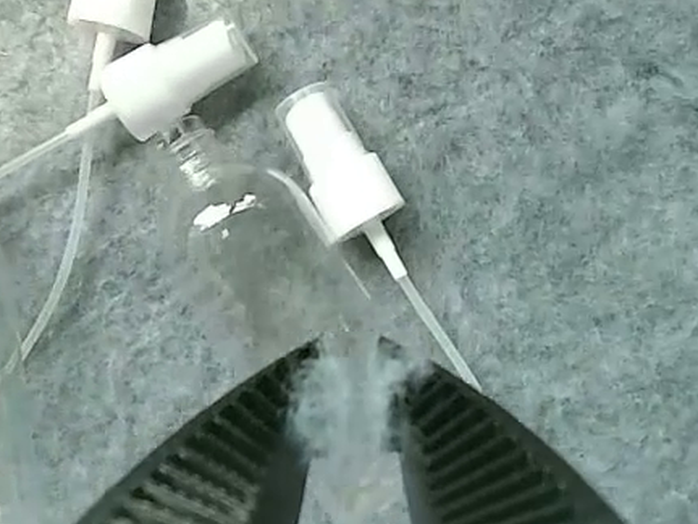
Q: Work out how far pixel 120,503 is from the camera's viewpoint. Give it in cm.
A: 9.6
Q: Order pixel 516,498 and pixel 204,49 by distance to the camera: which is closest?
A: pixel 516,498
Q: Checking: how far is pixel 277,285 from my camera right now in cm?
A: 22.2
